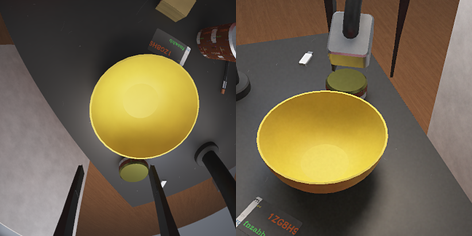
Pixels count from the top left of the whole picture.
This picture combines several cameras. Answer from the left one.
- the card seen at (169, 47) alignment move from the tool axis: Right: 4.3 in; up: 5.6 in.
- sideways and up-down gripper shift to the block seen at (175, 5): Right: 4.0 in; up: 8.8 in.
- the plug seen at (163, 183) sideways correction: Right: 6.3 in.
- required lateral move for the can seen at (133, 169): Right.
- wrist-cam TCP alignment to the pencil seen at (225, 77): Right: 10.7 in; up: 4.1 in.
